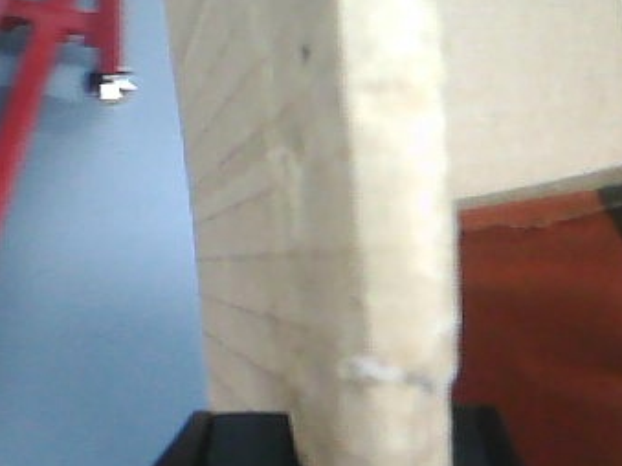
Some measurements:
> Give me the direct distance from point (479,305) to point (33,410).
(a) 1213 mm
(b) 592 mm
a
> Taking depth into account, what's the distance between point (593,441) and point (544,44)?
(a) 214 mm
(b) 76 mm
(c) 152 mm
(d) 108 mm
c
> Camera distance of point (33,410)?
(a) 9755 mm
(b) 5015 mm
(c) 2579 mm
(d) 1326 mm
d
